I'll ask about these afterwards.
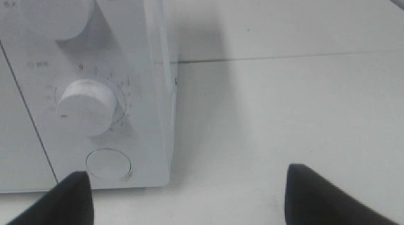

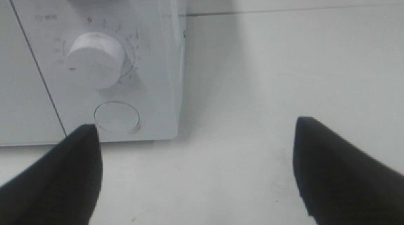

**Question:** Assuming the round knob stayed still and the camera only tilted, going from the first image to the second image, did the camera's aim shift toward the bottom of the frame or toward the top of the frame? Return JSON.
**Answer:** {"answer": "toward the bottom of the frame"}

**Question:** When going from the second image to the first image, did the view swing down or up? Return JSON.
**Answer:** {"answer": "up"}

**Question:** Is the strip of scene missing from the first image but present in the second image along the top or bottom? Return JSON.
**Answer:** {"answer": "bottom"}

